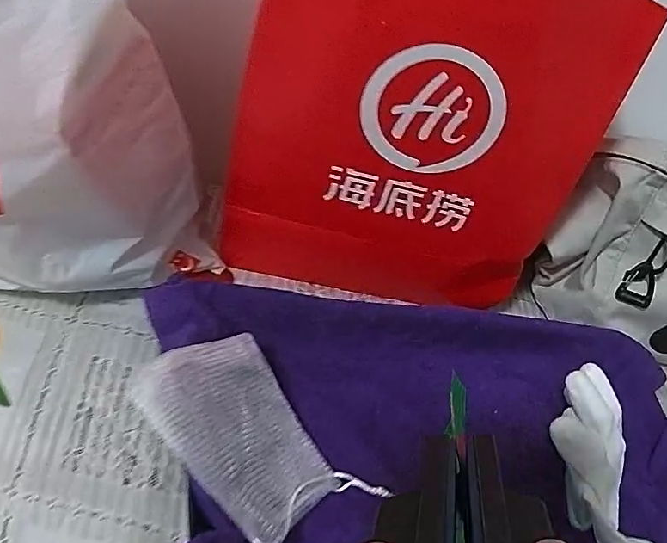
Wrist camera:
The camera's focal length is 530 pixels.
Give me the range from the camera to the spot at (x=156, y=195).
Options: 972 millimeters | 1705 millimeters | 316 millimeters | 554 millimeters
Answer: 316 millimeters
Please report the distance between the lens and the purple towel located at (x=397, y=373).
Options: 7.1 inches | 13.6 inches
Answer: 13.6 inches
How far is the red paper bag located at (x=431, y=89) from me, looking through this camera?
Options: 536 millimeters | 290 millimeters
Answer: 290 millimeters
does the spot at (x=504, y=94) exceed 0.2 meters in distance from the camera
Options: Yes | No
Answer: Yes
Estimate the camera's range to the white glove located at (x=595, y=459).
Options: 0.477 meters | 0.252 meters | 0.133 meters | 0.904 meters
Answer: 0.252 meters
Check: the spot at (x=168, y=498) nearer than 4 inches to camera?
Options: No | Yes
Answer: No
